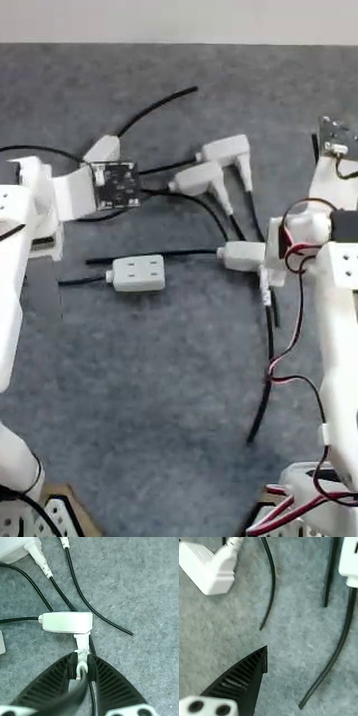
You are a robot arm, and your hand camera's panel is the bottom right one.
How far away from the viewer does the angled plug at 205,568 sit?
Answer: 0.141 m
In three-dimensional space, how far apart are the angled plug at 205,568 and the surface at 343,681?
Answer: 0.158 m
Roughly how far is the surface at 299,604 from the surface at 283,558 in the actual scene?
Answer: 0.041 m
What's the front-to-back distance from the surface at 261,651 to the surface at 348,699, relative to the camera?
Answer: 0.041 m
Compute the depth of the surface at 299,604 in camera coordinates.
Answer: 0.150 m
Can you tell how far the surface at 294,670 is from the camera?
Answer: 0.176 m
